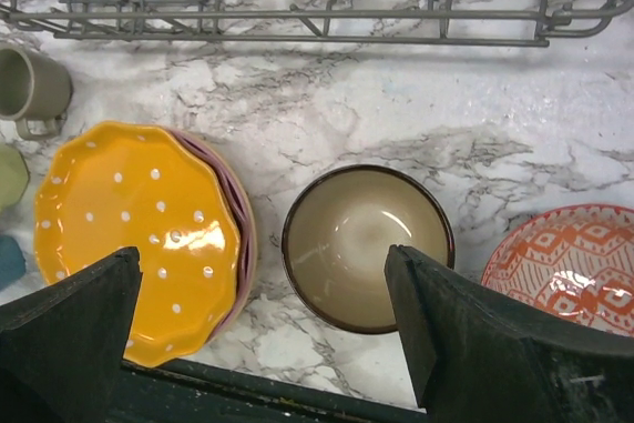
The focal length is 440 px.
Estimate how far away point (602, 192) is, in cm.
28.9
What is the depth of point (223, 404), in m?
0.402
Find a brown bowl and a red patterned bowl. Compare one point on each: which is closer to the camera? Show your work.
Brown bowl: pixel (361, 209), depth ≈ 33.9 cm
Red patterned bowl: pixel (565, 263), depth ≈ 29.1 cm
Comparison: 29.1 < 33.9
Closer: red patterned bowl
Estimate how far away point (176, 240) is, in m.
0.344
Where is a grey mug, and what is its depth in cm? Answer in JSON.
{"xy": [14, 81], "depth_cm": 41.7}
